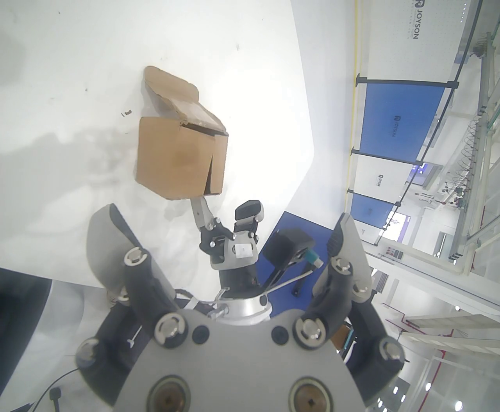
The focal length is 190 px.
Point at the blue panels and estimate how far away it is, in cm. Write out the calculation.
Position in the image: (391, 116)
Endpoints: (363, 115), (430, 125)
Size in pixels = √((430 - 363)² + (125 - 115)²) = 68 px
True size ≈ 91.9 cm
Depth = focal length × true size / size in pixels = 190 × 91.9 / 68 = 256.8 cm
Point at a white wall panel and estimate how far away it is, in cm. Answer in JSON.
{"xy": [414, 23], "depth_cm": 173.4}
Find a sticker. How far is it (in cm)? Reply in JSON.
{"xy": [242, 250], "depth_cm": 27.2}
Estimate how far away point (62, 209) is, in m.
0.193
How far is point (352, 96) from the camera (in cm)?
276.5
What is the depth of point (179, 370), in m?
0.050
